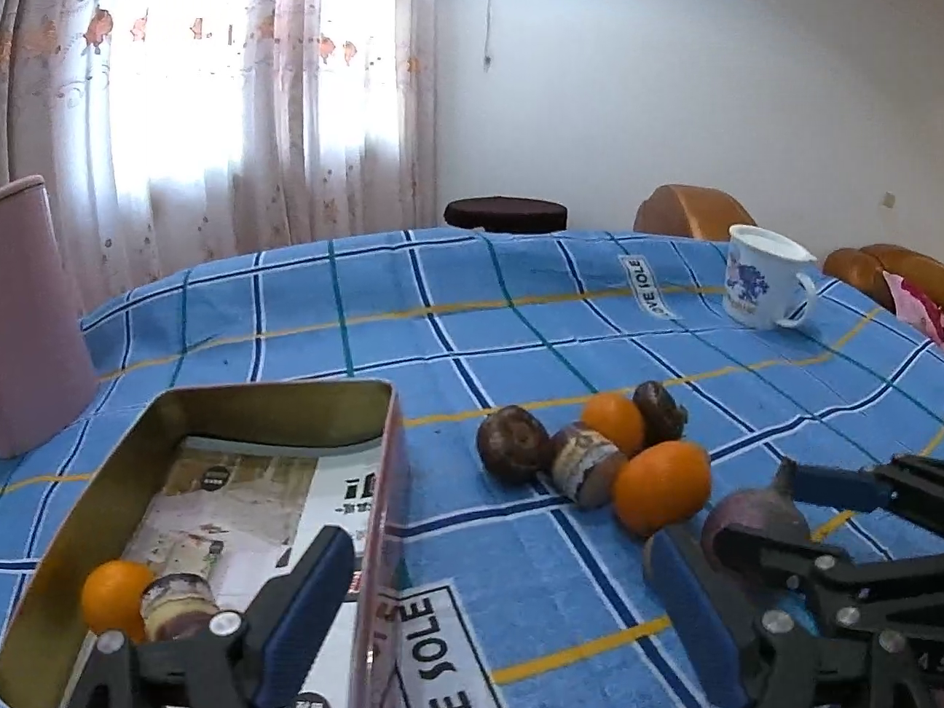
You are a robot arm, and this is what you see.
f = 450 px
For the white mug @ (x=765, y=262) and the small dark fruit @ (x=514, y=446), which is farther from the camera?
the white mug
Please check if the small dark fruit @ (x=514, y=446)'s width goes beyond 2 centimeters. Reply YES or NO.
YES
